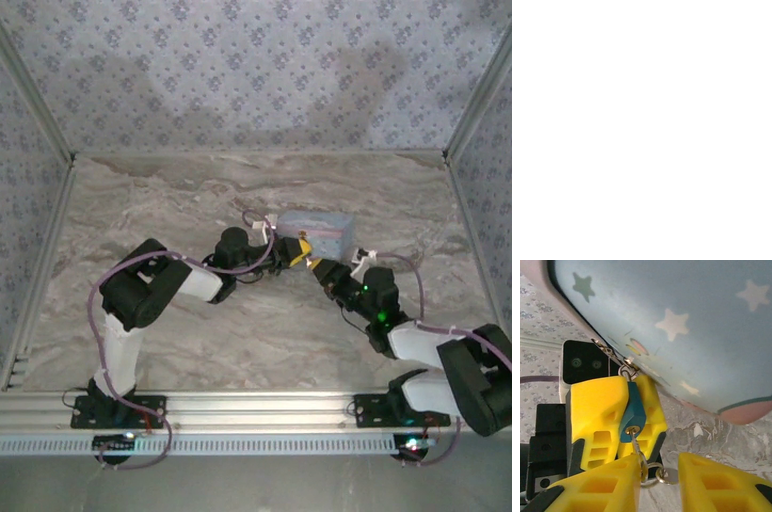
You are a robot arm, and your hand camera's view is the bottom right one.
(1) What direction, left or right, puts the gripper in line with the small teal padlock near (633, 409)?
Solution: left
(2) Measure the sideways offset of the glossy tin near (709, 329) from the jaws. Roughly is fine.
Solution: 1 cm right
